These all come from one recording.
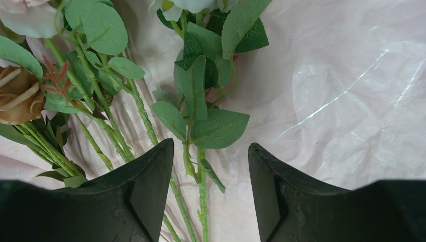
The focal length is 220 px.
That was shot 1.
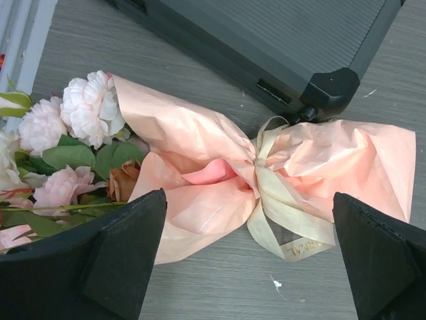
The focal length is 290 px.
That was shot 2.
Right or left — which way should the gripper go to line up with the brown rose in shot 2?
Left
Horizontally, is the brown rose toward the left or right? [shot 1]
Left
